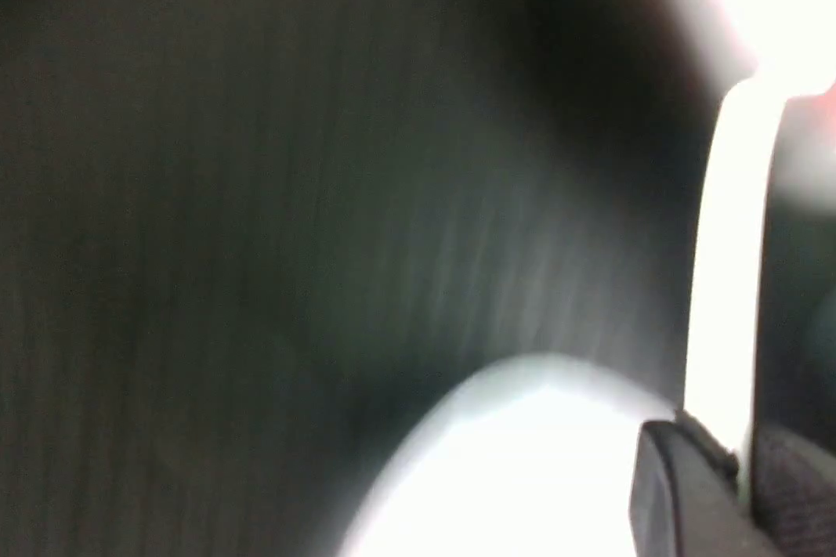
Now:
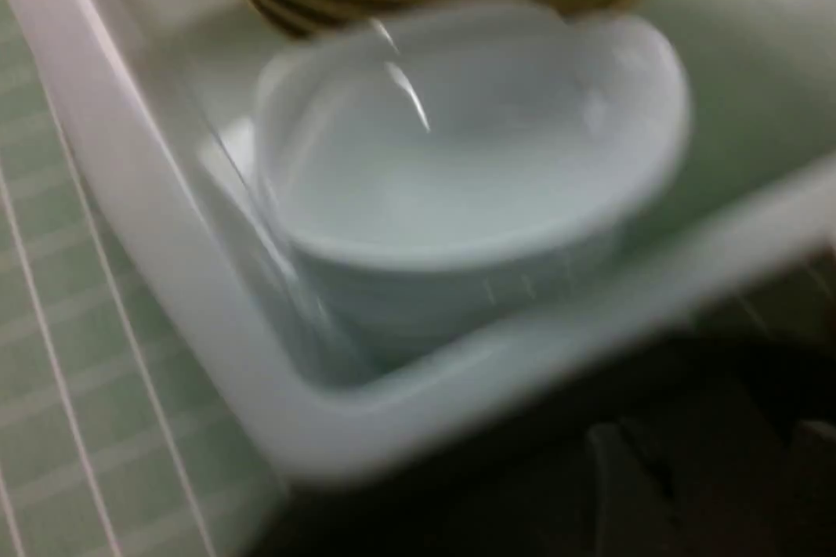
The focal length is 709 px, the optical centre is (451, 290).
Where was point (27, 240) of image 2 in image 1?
out of view
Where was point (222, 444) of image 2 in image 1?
out of view
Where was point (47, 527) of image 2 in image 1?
out of view
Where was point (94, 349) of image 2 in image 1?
out of view
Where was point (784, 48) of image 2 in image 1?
out of view
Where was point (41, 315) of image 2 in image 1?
out of view
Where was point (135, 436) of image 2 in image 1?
out of view
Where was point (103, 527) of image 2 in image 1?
out of view
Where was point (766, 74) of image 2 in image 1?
out of view
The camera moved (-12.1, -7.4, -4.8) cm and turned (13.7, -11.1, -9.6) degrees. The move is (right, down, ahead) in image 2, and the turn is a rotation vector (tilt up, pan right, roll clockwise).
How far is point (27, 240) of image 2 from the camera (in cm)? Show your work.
Match in image 1: out of view, so can't triangulate
Depth by eye ~ 38.3 cm
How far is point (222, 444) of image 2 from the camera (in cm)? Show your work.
Match in image 1: out of view, so can't triangulate
Depth by eye ~ 33.0 cm
